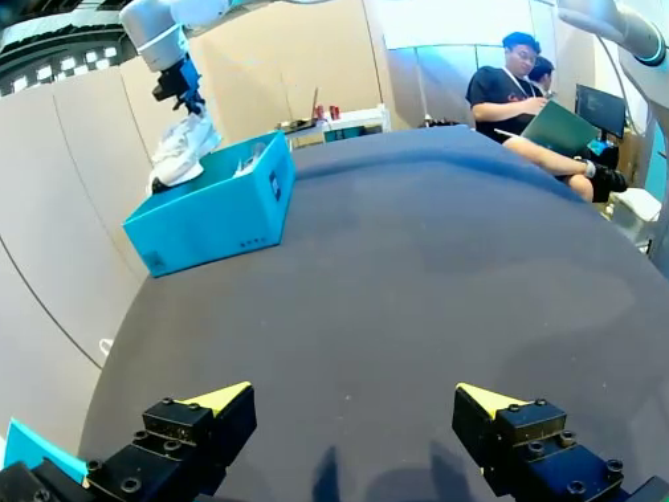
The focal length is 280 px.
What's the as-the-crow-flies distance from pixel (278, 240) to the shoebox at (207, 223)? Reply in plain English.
My estimate is 0.132 m.
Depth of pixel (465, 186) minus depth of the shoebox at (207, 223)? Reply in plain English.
0.082 m behind.
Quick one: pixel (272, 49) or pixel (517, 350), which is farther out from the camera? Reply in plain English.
That would be pixel (272, 49).
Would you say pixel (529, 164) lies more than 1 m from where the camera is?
No.
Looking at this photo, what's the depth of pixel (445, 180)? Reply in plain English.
Roughly 0.568 m.
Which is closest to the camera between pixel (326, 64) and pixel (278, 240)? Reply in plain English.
It looks like pixel (278, 240) is nearer.
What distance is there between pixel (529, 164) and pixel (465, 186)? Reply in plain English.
I'd say 0.263 m.
